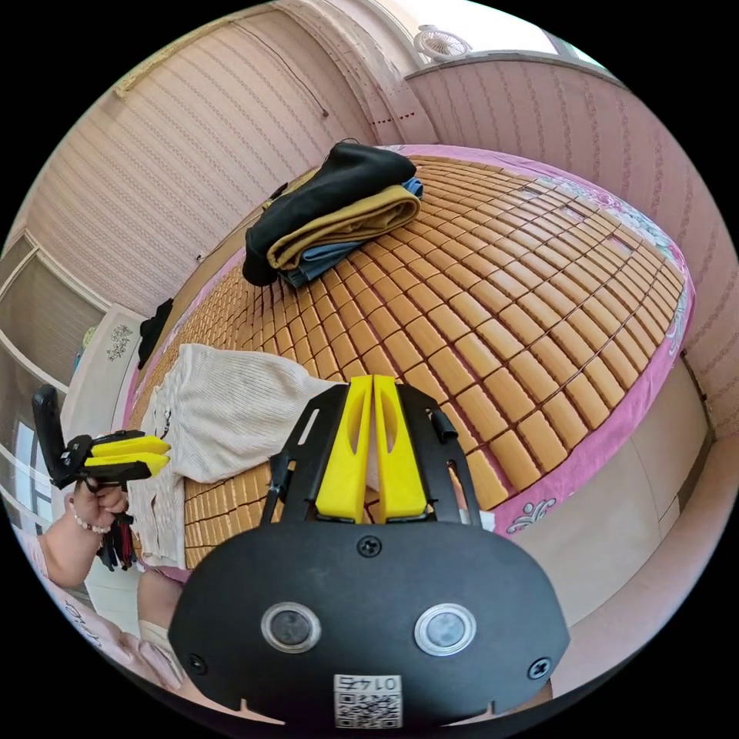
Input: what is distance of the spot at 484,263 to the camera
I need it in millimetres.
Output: 218 millimetres
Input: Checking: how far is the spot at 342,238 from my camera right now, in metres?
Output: 0.303 metres
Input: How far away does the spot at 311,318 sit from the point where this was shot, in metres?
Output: 0.308 metres
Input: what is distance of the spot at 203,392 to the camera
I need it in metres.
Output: 0.372 metres
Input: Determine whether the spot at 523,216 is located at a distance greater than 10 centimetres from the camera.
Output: yes
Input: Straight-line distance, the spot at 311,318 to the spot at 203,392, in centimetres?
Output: 29.1 centimetres
